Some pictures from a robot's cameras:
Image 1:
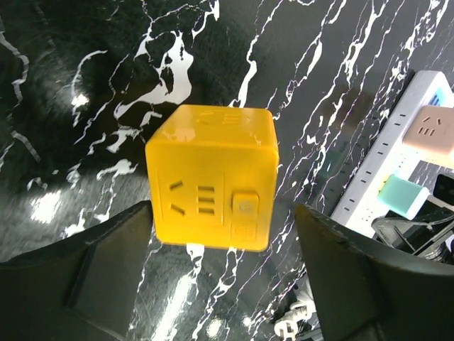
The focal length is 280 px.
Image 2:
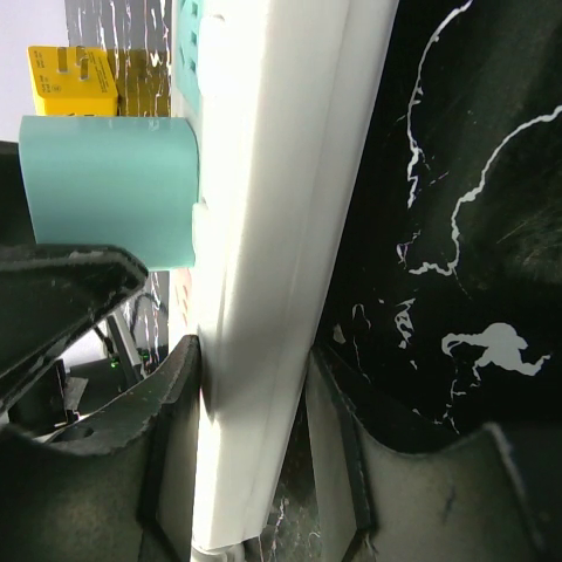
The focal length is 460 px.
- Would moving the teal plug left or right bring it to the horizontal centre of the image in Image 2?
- Right
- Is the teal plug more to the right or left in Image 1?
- Right
